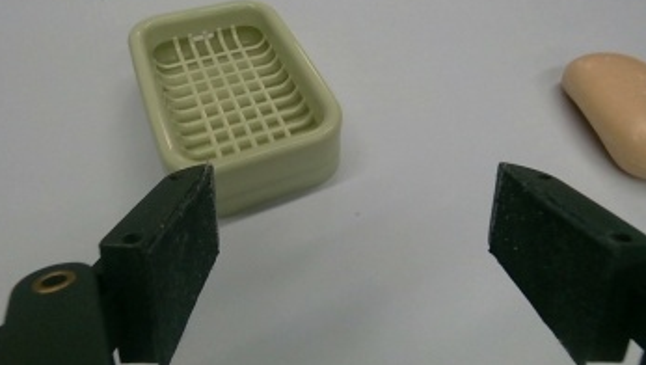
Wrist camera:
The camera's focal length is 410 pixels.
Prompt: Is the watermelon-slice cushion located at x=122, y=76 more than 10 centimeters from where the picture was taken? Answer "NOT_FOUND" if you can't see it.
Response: NOT_FOUND

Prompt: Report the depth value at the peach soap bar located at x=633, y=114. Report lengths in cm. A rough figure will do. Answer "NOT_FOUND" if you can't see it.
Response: 21 centimeters

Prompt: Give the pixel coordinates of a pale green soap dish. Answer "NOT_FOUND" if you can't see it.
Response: x=235, y=97

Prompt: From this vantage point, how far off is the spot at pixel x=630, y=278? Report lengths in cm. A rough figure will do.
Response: 7 centimeters

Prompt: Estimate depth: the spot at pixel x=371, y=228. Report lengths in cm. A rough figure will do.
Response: 19 centimeters

